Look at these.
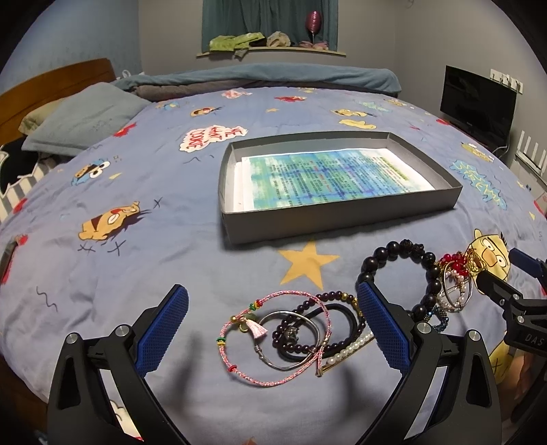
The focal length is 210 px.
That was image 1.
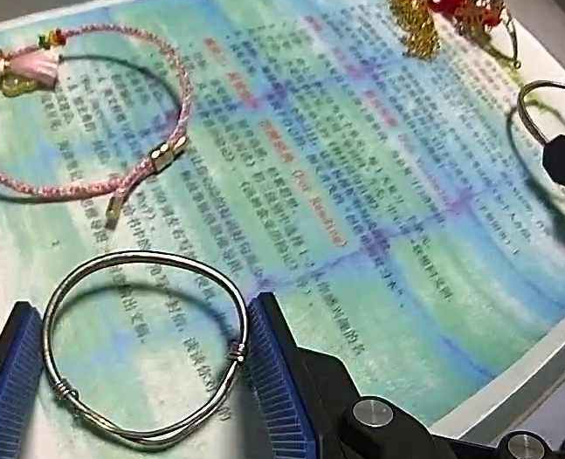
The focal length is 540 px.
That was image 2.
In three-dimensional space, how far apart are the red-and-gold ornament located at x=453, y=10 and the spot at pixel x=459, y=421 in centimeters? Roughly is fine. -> About 18 cm
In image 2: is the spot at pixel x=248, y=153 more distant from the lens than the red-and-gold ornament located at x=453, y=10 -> No
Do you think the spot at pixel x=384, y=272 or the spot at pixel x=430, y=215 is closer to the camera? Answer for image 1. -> The spot at pixel x=384, y=272
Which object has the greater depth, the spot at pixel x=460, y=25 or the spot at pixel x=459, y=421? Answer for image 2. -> The spot at pixel x=460, y=25
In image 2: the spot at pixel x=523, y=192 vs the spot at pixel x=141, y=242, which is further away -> The spot at pixel x=523, y=192
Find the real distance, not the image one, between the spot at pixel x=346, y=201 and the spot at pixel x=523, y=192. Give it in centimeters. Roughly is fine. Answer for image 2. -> About 8 cm
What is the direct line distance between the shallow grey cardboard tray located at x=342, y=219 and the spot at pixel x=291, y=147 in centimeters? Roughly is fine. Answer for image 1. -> About 19 cm
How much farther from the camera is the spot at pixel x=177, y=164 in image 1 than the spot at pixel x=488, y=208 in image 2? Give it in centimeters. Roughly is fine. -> 15 cm
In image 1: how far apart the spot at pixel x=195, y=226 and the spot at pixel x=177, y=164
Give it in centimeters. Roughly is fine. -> About 18 cm
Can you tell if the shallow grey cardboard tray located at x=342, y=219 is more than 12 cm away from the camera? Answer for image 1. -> Yes
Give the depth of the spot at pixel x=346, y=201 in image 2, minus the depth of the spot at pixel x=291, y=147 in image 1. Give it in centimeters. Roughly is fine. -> -16 cm
